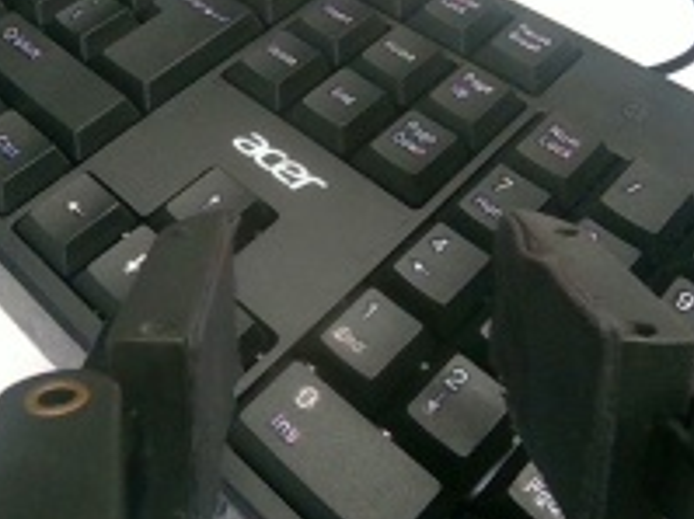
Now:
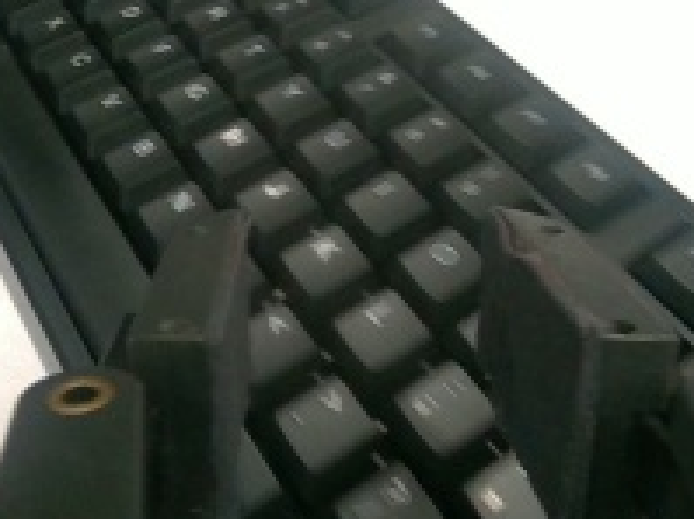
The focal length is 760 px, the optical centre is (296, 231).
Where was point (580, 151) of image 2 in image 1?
out of view
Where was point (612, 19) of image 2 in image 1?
out of view
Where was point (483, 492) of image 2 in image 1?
out of view
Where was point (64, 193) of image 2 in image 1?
out of view
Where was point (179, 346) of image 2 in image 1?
on the gripper
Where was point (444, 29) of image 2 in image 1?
out of view
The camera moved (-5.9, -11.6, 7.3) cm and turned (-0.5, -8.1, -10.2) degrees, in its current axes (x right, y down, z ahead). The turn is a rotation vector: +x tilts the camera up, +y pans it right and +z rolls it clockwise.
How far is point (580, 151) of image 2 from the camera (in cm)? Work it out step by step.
In image 1: out of view, so can't triangulate
Depth by eye ~ 16.6 cm
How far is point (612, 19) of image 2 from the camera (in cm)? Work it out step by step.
In image 1: out of view, so can't triangulate
Depth by eye ~ 22.4 cm
